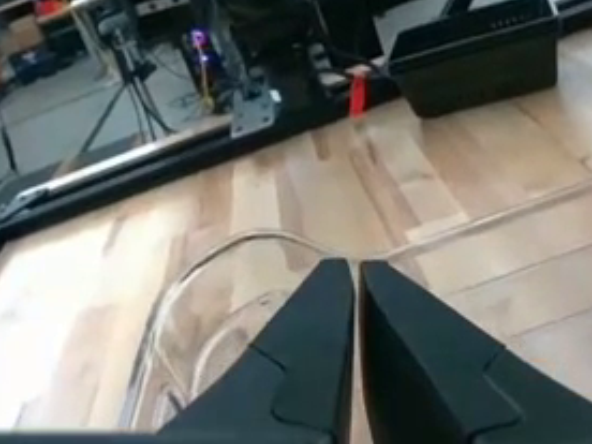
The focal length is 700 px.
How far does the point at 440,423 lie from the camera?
0.218 ft

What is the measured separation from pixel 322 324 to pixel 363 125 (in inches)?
17.83

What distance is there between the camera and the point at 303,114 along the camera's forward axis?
0.58 meters

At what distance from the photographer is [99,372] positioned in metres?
0.39

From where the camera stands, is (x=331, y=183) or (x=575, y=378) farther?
(x=331, y=183)

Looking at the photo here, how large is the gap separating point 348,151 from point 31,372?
252 millimetres

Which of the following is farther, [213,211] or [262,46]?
[262,46]

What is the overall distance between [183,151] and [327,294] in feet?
1.80

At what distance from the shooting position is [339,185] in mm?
460

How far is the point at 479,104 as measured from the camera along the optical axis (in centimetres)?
50.0

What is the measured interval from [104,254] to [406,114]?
0.24 metres

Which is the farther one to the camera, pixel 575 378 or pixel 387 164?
pixel 387 164

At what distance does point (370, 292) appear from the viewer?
0.303 feet

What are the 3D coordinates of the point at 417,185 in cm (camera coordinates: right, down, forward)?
(7.4, -2.3, 42.7)

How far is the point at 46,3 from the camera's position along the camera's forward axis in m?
3.97

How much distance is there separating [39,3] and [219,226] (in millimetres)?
3993

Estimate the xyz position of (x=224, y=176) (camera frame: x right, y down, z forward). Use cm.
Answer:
(-5.5, -3.6, 53.7)

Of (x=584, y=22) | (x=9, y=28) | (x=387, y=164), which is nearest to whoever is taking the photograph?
(x=387, y=164)

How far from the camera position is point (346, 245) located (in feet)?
1.32

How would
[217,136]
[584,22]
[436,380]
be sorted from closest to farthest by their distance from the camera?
1. [436,380]
2. [584,22]
3. [217,136]

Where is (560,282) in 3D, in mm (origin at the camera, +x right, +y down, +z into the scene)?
(121, 27, 320)

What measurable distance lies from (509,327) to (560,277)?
0.122 feet

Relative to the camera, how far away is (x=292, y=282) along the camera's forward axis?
0.39m
